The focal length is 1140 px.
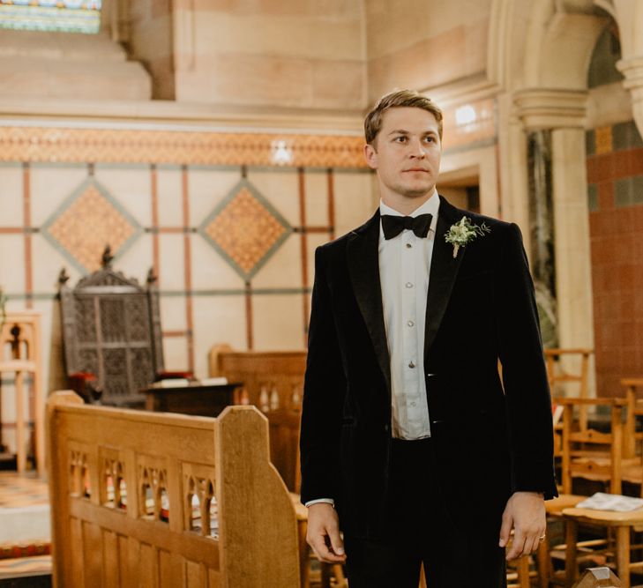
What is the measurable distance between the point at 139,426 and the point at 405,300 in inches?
93.2

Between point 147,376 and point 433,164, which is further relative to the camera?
point 147,376

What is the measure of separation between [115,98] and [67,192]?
103 centimetres

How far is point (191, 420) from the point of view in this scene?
156 inches

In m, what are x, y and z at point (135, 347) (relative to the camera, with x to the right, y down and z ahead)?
(-1.61, 0.46, 9.84)

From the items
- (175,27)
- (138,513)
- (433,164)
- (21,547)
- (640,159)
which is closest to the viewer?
(433,164)

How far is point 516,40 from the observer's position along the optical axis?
9031 millimetres

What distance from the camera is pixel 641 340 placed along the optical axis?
873 cm

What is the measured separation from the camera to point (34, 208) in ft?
32.4

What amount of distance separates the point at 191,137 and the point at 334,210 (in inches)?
60.9

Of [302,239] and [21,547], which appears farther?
[302,239]

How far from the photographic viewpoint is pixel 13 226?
983cm

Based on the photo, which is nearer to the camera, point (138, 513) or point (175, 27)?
point (138, 513)

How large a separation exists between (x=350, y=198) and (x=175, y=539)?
7.15 meters

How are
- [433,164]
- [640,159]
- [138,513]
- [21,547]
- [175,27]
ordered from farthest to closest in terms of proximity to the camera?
[175,27], [640,159], [21,547], [138,513], [433,164]

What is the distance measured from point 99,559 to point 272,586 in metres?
1.56

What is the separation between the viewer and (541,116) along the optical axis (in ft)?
29.4

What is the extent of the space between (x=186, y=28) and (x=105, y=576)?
6.60 metres

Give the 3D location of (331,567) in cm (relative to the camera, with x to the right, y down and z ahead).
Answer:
(5, 134, 559)

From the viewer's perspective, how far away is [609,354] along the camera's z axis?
29.6 ft

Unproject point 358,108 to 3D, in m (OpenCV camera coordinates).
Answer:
(0.36, -1.78, 10.97)

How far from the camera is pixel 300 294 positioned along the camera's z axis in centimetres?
1073

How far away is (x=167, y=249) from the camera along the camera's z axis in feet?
33.8
